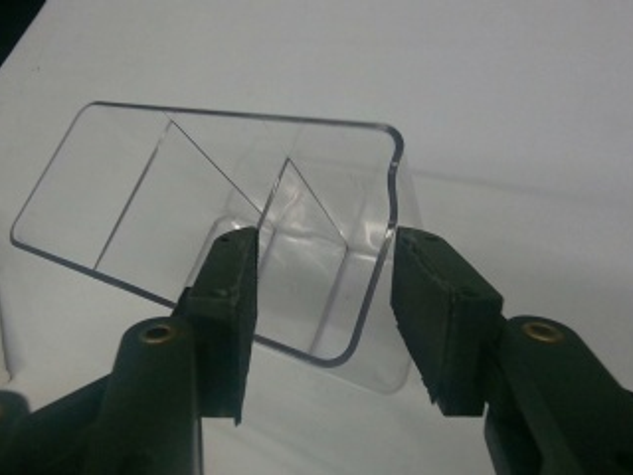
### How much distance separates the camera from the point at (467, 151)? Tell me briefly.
The estimated depth of the point at (467, 151) from the camera is 21.6 centimetres.

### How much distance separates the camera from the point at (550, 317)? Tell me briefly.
The estimated depth of the point at (550, 317) from the camera is 17.4 centimetres.

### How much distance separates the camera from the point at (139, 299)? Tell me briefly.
The estimated depth of the point at (139, 299) from the camera is 24.8 centimetres.

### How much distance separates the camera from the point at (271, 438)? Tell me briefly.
The estimated depth of the point at (271, 438) from the camera is 18.9 centimetres.

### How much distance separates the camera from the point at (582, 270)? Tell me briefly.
The estimated depth of the point at (582, 270) from the camera is 17.7 centimetres.

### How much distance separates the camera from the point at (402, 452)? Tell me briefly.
The estimated depth of the point at (402, 452) from the camera is 17.1 centimetres.

